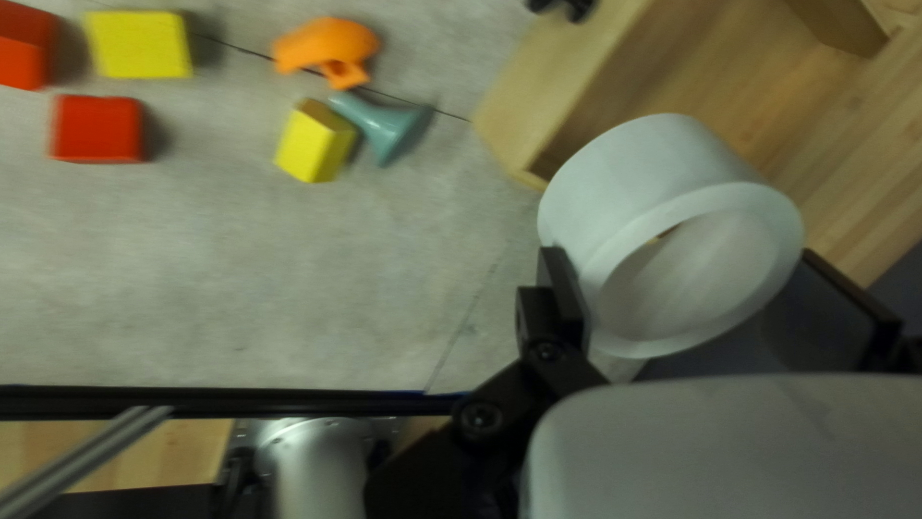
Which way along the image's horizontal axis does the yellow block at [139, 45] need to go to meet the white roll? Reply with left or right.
right
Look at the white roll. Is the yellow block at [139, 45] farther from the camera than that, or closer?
farther
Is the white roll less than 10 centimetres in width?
yes
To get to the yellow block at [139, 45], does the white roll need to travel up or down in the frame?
up
